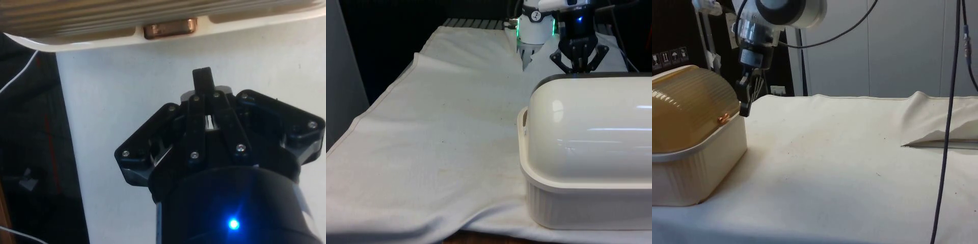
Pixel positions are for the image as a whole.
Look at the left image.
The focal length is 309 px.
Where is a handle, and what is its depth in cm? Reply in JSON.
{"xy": [169, 28], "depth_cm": 23.9}
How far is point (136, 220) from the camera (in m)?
0.536
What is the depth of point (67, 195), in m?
1.651
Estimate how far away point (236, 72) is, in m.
0.397
